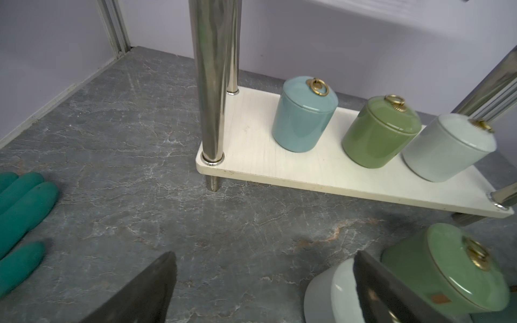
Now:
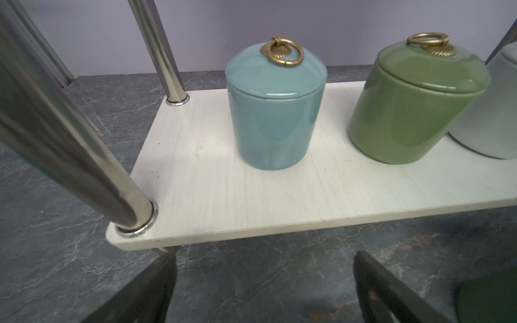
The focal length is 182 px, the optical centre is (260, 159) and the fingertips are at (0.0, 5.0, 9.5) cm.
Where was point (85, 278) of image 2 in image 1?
[159, 190]
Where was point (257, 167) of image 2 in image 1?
[283, 147]
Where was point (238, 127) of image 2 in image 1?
[280, 120]
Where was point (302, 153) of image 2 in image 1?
[311, 146]
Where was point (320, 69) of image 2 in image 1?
[335, 101]
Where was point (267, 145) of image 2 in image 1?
[293, 136]
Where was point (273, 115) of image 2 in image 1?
[303, 118]
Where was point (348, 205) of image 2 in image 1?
[333, 181]
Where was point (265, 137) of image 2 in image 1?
[295, 129]
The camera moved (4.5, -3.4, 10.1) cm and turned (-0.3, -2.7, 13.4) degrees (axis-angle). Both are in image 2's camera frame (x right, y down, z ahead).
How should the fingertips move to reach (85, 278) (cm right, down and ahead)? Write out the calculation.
In image 1: (159, 190)
Lens distortion: small
With the camera's turn undone = (159, 190) rotated by (0.3, 2.7, -13.4) degrees = (179, 209)
Disparity in x = 179 - 85 = 94 px
Pixels from centre = 179 - 260 = -81 px
Depth = (focal length * move right - pixels from centre * move ahead) / disparity = (182 * 4.5 - (-81) * 10.1) / 94 = (819 - (-818.1)) / 94 = 1637.1 / 94 = 17.4 cm
Right of the camera ~ -16.9 cm
Down from the camera ~ 10.8 cm
Offset = (right, down, depth) - fingertips = (-16.9, 10.8, 17.4) - (0.0, 5.0, 9.5) = (-16.9, 5.8, 7.9) cm
Would closing now pinch that exact spot? no
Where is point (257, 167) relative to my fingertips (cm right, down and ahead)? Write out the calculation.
In image 1: (283, 147)
Lens distortion: small
With the camera's turn undone = (283, 147) rotated by (0.3, 2.7, -13.4) degrees = (288, 140)
Disparity in x = 288 - 257 = 31 px
Pixels from centre = 288 - 260 = 28 px
Depth = (focal length * move right - pixels from centre * move ahead) / disparity = (182 * 4.5 - 28 * 10.1) / 31 = (819 - 282.8) / 31 = 536.2 / 31 = 17.3 cm
Right of the camera = (x - centre x) * depth / focal length = (257 - 260) * 17.3 / 182 = -0.3 cm
Down from the camera = (y - centre y) * depth / focal length = (167 - 159) * 17.3 / 182 = 0.8 cm
Offset = (right, down, depth) - fingertips = (-0.3, 0.8, 17.3) - (0.0, 5.0, 9.5) = (-0.3, -4.2, 7.8) cm
Would closing now pinch that exact spot? no
